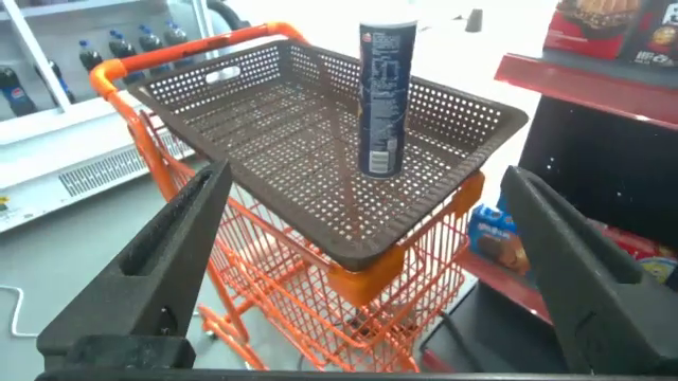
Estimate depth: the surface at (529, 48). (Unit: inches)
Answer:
approximately 20.5 in
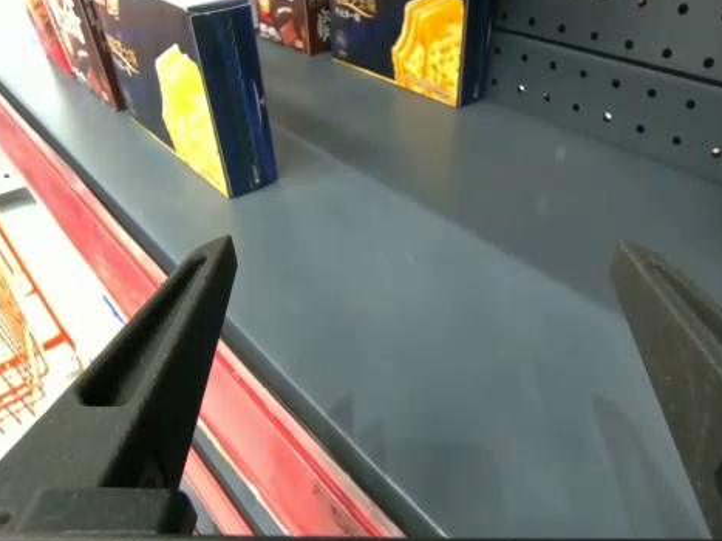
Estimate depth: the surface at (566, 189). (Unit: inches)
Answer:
approximately 12.5 in
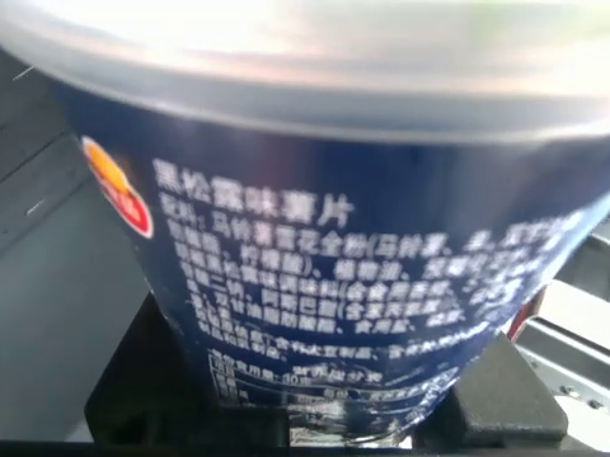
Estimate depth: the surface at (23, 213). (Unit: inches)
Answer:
approximately 13.0 in
